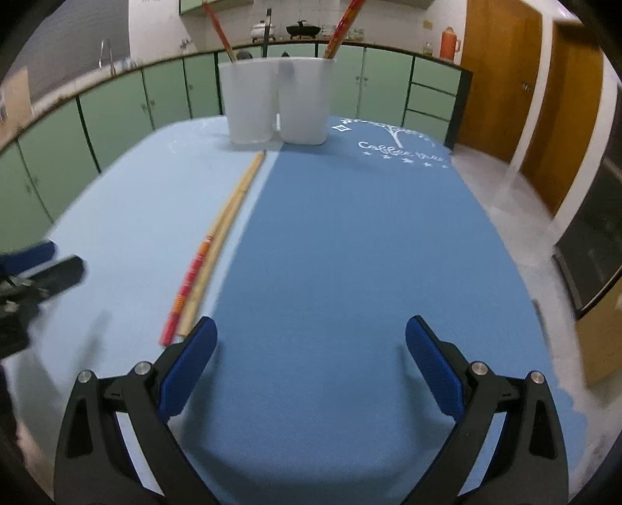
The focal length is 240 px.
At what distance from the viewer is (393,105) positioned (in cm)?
149.6

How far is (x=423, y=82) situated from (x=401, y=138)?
1573 mm

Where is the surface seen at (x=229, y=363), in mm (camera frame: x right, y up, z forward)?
(-43, -58, 111)

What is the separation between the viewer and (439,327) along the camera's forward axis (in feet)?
0.42

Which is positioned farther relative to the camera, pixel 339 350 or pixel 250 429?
pixel 339 350

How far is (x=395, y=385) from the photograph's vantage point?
10.5 centimetres

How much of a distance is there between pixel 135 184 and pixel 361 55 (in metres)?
1.81

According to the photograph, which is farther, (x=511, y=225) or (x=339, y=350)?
(x=511, y=225)

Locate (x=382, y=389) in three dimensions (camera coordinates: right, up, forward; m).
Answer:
(0.036, -0.070, 0.104)

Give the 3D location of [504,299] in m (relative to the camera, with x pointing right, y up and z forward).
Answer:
(0.152, -0.036, 0.140)

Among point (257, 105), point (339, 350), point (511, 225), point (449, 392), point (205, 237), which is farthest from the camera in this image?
point (511, 225)

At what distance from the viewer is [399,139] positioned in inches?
13.20

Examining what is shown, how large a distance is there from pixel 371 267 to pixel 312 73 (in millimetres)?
231

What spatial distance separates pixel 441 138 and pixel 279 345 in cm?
202.7

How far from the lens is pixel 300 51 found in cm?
134.3

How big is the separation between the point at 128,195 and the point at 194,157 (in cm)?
10.4

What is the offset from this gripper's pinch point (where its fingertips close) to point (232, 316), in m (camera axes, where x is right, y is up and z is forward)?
(-0.047, 0.000, 0.001)

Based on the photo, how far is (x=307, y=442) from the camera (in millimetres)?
86

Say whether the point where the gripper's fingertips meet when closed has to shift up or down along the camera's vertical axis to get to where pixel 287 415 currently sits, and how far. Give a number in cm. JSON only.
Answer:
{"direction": "down", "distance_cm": 4.1}

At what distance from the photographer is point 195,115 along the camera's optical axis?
158.5 centimetres

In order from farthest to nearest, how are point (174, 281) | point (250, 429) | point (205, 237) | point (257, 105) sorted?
point (257, 105) > point (205, 237) > point (174, 281) > point (250, 429)

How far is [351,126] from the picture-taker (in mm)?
357

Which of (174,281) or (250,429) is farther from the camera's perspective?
(174,281)

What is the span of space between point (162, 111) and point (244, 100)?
1591 millimetres

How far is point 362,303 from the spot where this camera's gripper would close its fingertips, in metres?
0.03

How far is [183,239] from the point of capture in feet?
0.56

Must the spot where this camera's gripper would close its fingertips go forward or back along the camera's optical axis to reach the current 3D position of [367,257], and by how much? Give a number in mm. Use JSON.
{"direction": "forward", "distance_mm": 35}
